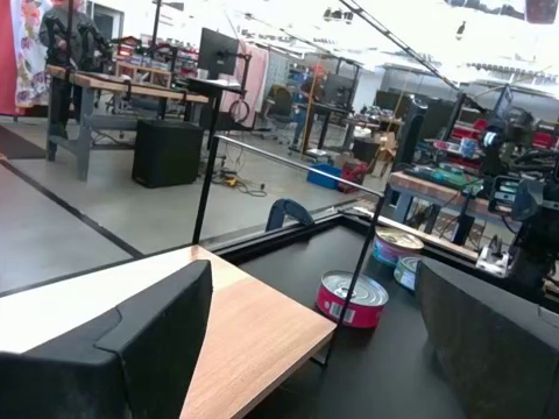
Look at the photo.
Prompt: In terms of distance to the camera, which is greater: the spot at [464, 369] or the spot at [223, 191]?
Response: spot at [223, 191]

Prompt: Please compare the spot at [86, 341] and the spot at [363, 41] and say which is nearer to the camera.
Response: spot at [86, 341]

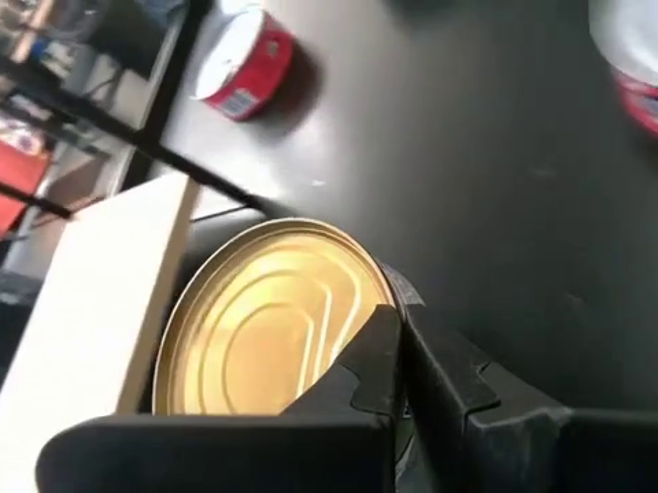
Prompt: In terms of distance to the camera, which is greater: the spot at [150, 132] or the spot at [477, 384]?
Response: spot at [150, 132]

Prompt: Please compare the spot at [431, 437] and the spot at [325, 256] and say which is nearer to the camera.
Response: spot at [431, 437]

